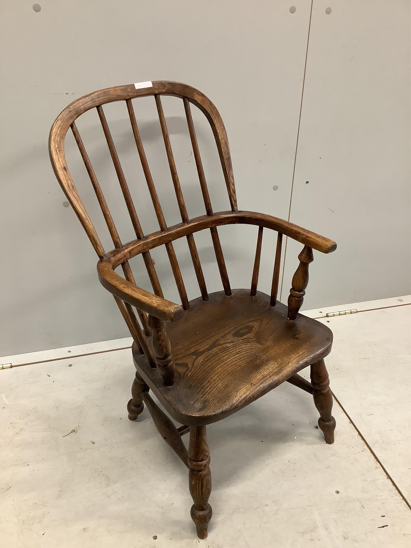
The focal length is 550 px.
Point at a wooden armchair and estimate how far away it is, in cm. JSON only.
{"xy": [200, 328], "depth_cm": 128.7}
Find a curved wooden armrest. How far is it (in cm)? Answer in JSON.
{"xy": [220, 221], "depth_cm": 134.7}
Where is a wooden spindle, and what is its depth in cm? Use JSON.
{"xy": [124, 194], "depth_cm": 123.1}
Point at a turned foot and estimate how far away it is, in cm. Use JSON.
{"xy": [200, 480], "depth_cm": 112.8}
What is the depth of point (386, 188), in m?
1.711
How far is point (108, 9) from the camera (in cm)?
128.0
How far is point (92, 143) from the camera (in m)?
1.394
